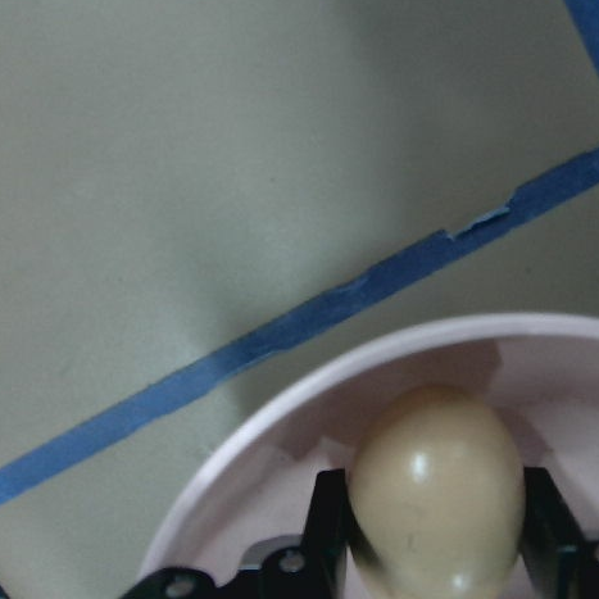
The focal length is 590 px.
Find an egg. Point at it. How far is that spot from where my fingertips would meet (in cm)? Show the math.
Where the fingertips would meet: at (430, 506), depth ~ 16.0 cm
Egg: at (436, 473), depth ~ 13.1 cm
Ahead = object depth - fingertip depth = 13.1 - 16.0 = -2.9 cm
Right of the fingertips ~ -0.1 cm
Down from the fingertips ~ -1.8 cm
Distance = sqrt(ahead**2 + right**2 + down**2) = sqrt((-2.9)**2 + (-0.1)**2 + (-1.8)**2) = 3.4 cm
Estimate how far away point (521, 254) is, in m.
0.17
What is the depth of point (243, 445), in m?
0.15
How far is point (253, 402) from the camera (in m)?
0.17
